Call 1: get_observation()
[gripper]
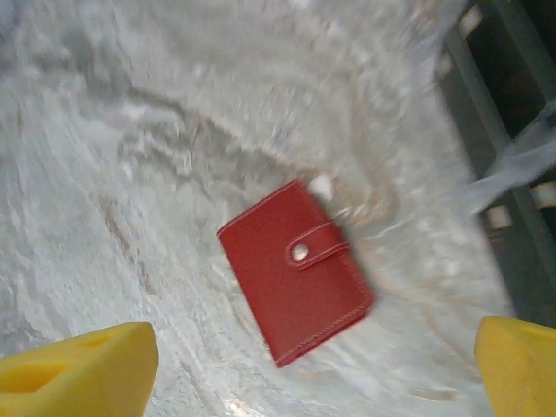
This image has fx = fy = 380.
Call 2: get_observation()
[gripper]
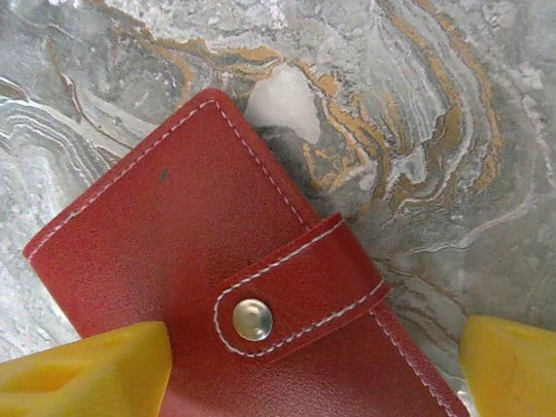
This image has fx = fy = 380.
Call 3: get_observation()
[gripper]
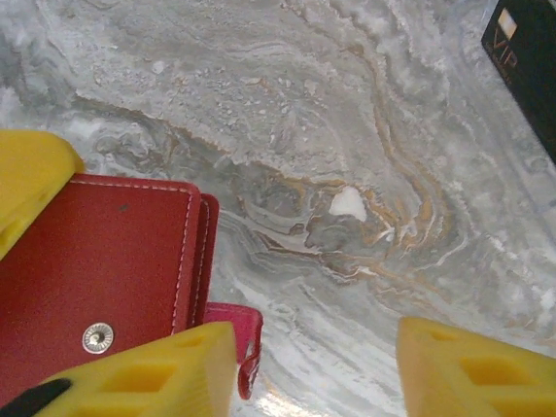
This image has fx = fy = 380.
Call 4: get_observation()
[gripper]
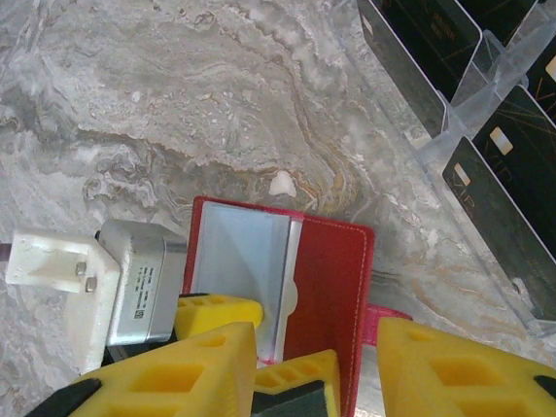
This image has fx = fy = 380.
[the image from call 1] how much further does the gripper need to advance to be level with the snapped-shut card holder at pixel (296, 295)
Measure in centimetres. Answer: 12.4 centimetres
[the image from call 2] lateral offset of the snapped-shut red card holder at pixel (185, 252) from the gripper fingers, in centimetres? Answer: left 3.3 centimetres
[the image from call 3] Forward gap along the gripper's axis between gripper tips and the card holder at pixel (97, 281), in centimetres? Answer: 2.7 centimetres
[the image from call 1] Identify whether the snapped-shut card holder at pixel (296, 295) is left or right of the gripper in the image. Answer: left
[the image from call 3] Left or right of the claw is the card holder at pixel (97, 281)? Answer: left
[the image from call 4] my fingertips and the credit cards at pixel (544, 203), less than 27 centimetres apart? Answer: yes
